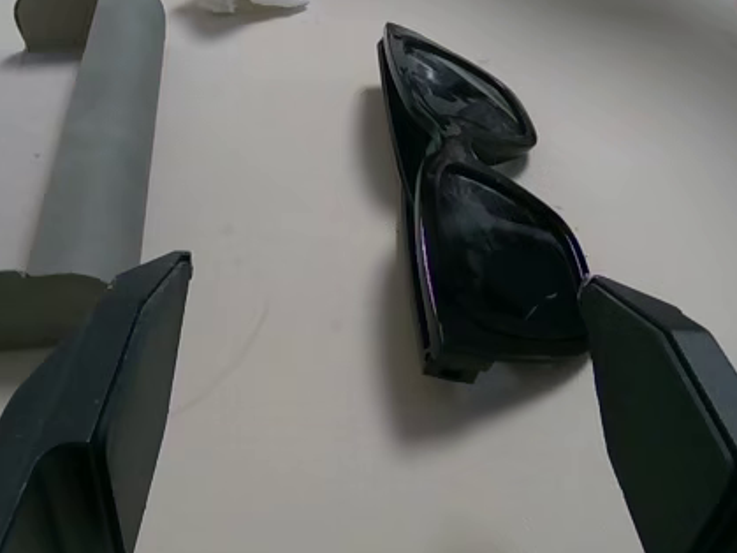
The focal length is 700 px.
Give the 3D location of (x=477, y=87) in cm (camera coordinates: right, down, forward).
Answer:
(3.8, -6.7, 24.6)

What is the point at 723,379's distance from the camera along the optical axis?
0.094m

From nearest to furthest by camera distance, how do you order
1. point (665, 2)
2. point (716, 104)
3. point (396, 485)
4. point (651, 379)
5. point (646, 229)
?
1. point (651, 379)
2. point (396, 485)
3. point (646, 229)
4. point (716, 104)
5. point (665, 2)

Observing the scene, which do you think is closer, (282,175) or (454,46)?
(282,175)

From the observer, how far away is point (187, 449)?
0.161m

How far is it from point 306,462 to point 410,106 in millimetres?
116

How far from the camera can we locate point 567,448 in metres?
0.167

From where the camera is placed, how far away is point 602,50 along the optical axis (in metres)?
0.291

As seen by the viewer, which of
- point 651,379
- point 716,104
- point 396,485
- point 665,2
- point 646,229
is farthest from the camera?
point 665,2

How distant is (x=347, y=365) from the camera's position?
180mm

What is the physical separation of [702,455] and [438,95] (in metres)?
0.164

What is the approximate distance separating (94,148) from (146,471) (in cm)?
12.1

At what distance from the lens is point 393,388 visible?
0.578ft

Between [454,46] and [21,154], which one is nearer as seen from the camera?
[21,154]

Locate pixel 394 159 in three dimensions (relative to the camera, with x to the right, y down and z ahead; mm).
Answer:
(9, -40, 237)

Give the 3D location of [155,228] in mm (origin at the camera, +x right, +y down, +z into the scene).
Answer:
(-66, -15, 209)

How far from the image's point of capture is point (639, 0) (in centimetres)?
32.2

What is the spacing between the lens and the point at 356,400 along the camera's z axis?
0.173 meters

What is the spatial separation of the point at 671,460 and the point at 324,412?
91 millimetres

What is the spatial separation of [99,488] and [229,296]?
0.113 meters

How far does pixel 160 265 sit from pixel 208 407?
64 millimetres

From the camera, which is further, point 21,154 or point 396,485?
point 21,154

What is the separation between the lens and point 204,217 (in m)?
0.214
